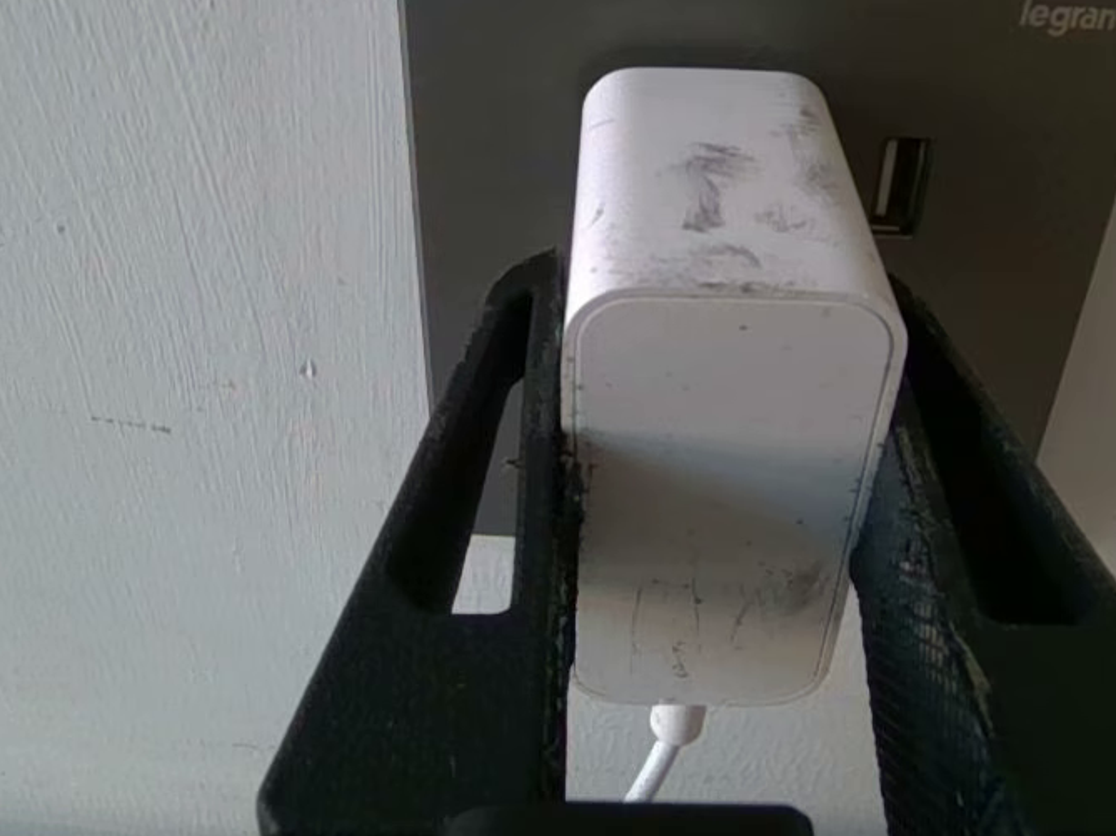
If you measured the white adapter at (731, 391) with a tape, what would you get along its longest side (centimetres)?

7.1 cm

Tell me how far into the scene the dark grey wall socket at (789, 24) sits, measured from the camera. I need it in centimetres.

12.9 cm

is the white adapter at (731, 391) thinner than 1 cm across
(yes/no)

no

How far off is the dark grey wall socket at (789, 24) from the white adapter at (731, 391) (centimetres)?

5.5 cm

